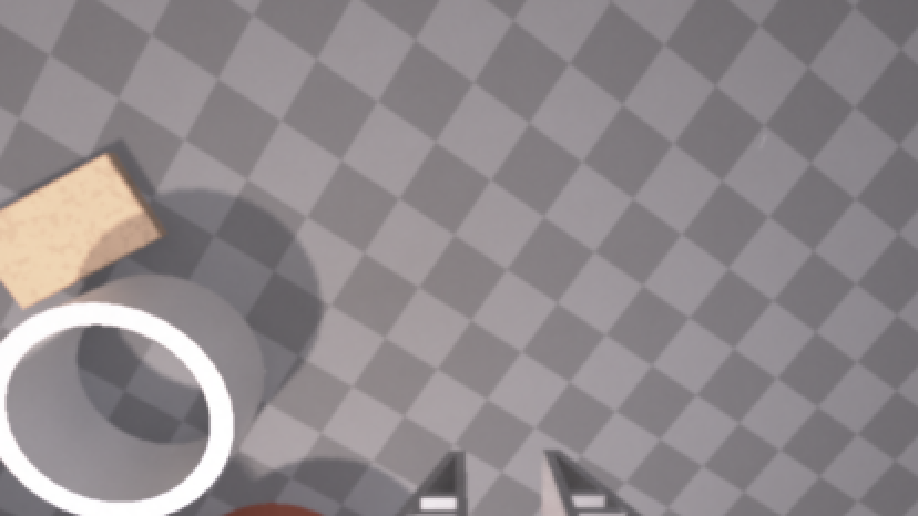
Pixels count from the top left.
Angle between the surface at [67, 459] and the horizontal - 90 degrees
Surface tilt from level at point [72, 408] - 90 degrees
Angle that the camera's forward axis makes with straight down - 12 degrees
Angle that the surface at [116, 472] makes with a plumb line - 0 degrees
